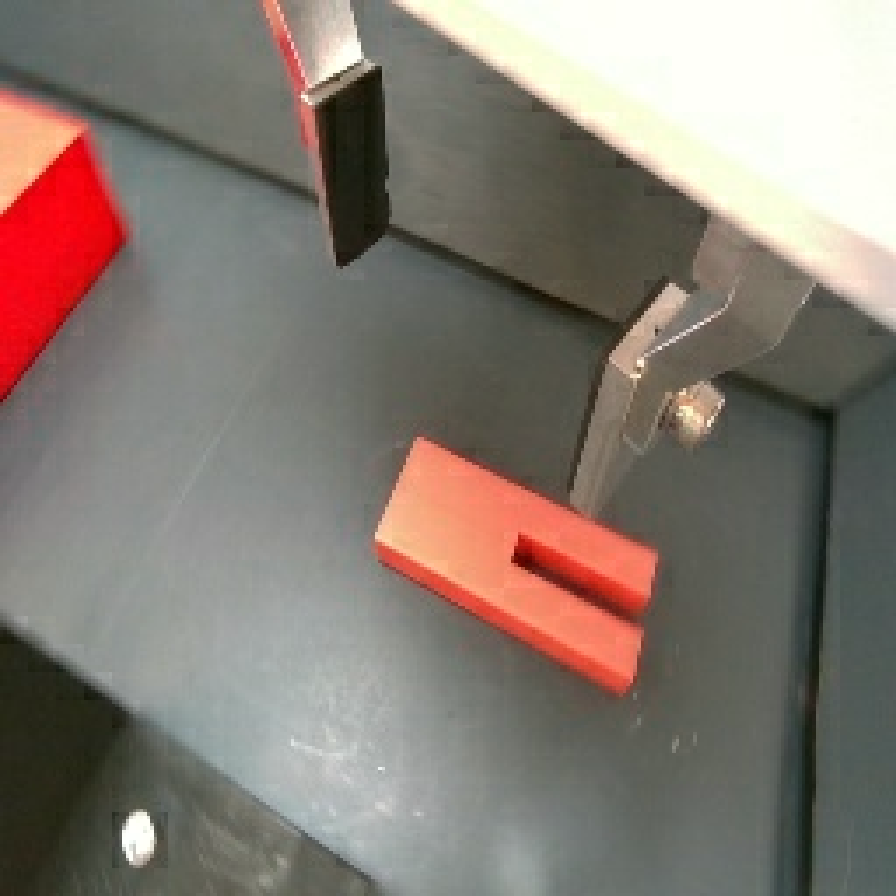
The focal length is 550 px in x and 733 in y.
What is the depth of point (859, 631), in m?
0.189
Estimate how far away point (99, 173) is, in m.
0.276
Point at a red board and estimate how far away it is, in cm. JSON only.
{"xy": [477, 540], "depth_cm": 20.8}
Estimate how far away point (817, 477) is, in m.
0.236
